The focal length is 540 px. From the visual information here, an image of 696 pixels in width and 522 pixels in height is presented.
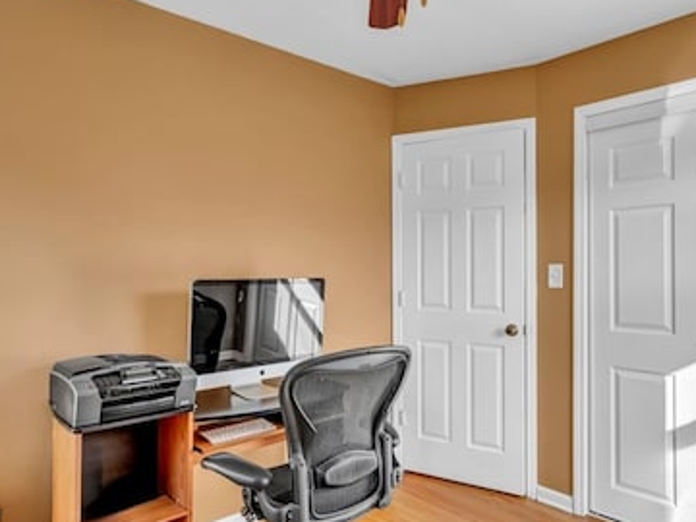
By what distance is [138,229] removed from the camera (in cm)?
241

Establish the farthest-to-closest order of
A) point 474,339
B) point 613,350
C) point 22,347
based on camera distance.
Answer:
point 474,339, point 613,350, point 22,347

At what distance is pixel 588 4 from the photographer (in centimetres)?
223

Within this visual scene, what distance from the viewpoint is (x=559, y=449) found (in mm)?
2784

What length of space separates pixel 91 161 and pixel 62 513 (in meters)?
1.32

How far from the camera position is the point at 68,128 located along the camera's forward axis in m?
2.24

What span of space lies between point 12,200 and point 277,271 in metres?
1.19

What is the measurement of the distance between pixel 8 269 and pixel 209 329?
2.44 feet

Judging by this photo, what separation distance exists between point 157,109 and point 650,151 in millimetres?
2269

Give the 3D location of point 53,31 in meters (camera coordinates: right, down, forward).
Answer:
(-1.13, -0.89, 2.21)

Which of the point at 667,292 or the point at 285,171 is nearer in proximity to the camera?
the point at 667,292

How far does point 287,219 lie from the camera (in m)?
2.93

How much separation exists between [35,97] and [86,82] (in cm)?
20

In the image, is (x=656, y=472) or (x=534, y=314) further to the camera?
(x=534, y=314)

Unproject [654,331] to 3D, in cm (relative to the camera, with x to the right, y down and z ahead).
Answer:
(146, 34, 242)

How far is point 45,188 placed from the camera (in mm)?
2184

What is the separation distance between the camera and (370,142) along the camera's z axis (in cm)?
333

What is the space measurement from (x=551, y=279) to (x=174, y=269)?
6.27ft

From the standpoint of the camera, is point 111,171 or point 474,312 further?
point 474,312

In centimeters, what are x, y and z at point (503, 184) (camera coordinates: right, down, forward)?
(90, -43, 299)

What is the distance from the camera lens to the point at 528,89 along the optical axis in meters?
2.93

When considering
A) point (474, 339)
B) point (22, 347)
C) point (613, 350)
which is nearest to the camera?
point (22, 347)

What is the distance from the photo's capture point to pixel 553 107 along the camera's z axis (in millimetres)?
2818
